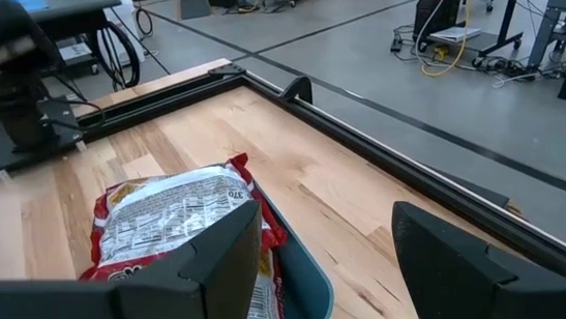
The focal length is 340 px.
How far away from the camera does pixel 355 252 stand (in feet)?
1.13

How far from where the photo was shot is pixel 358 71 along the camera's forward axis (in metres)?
2.94

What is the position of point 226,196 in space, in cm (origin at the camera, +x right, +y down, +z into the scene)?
(-4.5, 2.9, 27.2)

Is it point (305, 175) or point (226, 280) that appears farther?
point (305, 175)

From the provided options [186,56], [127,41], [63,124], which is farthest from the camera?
[186,56]

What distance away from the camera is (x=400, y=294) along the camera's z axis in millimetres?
301

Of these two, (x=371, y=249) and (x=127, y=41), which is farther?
(x=127, y=41)

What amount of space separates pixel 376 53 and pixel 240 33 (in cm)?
174.3

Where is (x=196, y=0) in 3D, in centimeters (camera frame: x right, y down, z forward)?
(-141.9, -260.7, 559.4)

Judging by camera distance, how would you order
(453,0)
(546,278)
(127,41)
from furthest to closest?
1. (453,0)
2. (127,41)
3. (546,278)

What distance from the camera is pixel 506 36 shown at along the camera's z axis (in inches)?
115.98

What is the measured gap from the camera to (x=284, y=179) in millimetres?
449

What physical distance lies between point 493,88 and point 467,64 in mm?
476

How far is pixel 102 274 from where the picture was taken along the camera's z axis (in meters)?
0.22

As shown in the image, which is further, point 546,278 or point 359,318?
point 359,318

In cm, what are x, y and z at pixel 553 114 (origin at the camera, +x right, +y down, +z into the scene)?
(179.1, -29.9, 214.7)

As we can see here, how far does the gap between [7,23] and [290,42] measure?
12.094 ft

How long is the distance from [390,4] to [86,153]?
4933 mm

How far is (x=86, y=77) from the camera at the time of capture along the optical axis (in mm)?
3240

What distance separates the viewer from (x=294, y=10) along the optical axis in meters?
4.80

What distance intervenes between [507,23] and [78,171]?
326.3cm

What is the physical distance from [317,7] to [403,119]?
3236mm

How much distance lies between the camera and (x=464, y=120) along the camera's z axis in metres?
2.18
